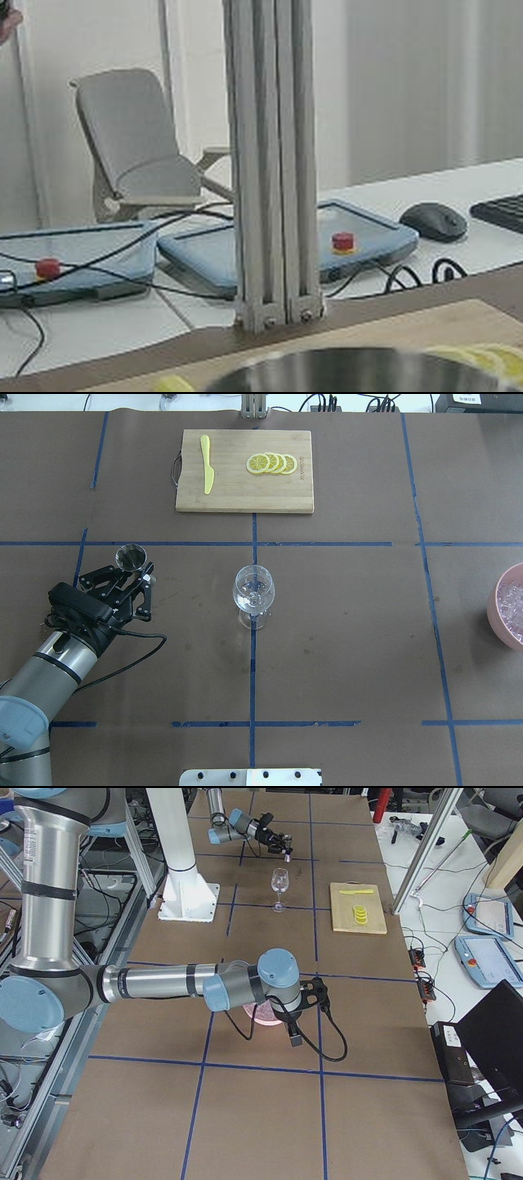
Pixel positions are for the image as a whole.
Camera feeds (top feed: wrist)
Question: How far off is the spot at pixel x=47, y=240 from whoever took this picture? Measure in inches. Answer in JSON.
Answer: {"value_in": 48.2}

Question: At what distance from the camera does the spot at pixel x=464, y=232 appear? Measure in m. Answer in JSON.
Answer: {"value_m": 1.261}

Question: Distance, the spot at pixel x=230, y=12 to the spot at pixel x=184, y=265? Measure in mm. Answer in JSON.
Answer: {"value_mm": 543}

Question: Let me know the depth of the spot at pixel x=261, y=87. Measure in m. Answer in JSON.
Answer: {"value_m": 0.662}

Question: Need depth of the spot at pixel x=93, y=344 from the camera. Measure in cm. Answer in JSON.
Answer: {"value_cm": 96.4}

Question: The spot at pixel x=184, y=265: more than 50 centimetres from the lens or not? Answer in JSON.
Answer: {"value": true}

